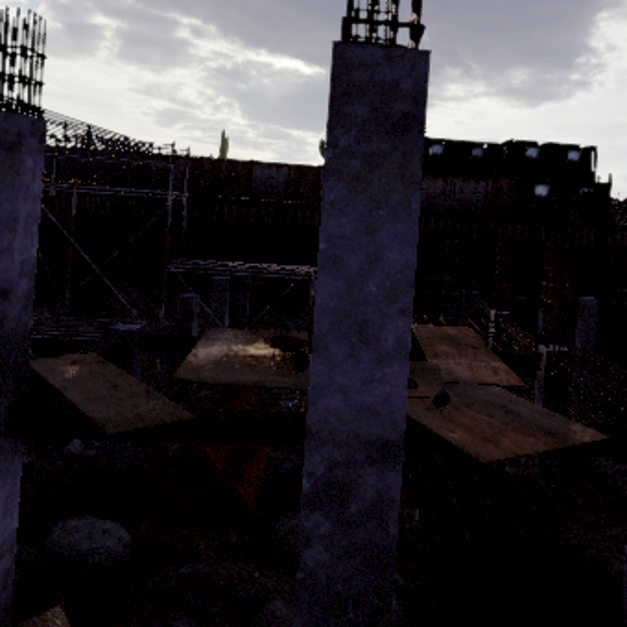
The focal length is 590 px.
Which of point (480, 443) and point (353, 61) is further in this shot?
point (480, 443)

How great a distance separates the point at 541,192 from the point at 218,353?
91.2 feet

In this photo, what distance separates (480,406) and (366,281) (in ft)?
22.8

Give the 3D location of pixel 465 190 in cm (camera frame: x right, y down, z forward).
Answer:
(935, -743, 3445)

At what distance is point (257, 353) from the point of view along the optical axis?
1271cm

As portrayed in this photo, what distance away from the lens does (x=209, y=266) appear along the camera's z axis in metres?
18.5

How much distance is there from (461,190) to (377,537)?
3297cm

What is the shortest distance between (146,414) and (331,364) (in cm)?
615

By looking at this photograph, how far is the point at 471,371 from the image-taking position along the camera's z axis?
39.2 feet

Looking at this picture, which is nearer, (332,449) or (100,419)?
(332,449)

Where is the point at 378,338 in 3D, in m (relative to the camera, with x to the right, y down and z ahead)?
(0.42, 0.14, 3.69)

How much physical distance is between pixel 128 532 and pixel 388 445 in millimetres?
11152

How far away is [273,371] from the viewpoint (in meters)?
11.4

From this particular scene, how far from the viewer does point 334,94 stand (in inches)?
136

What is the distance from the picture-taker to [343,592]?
3.98m

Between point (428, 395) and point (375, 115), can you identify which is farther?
point (428, 395)

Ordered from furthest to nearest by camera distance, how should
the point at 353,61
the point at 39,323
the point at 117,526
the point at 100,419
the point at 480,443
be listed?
the point at 39,323
the point at 117,526
the point at 100,419
the point at 480,443
the point at 353,61

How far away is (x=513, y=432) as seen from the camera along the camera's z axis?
346 inches

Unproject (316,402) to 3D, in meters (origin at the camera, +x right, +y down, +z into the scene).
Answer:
(0.05, 0.52, 3.79)

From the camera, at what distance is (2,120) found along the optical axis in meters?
8.58

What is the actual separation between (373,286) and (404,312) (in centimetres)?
25

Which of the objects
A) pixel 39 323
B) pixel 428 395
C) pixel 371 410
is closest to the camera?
pixel 371 410

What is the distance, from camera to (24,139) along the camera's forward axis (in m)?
8.66
